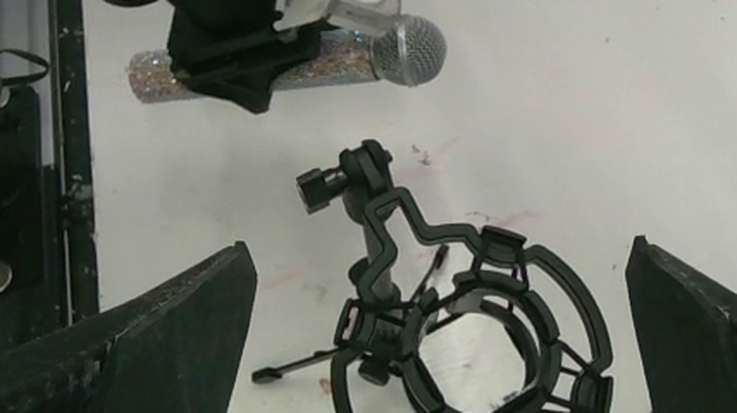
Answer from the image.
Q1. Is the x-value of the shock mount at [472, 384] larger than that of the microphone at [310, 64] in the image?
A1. yes

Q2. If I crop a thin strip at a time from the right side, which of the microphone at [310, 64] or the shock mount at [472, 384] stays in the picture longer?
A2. the microphone

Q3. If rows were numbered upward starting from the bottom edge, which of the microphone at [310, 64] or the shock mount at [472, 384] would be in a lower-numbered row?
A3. the shock mount

